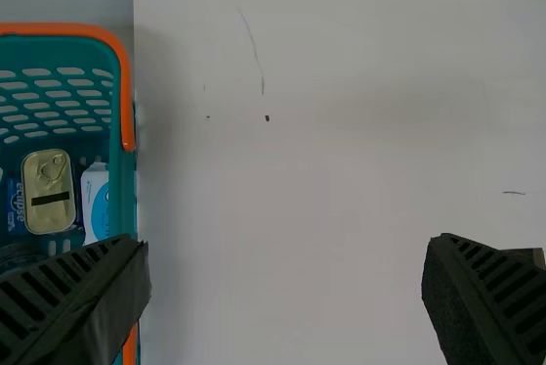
- the move from the basket seen at (63, 70) to the gold-lidded tin seen at (46, 168) in camera left/right, up/down, forward/back?
Options: 65 mm right; 91 mm down; 68 mm forward | 65 mm left; 91 mm down; 68 mm forward | 65 mm left; 91 mm up; 68 mm forward | 65 mm right; 91 mm up; 68 mm forward
- 65 mm left; 91 mm down; 68 mm forward
- if the fingers only open to 96 mm, is the gold-lidded tin seen at (46, 168) too wide for them?
Options: No | Yes
- No
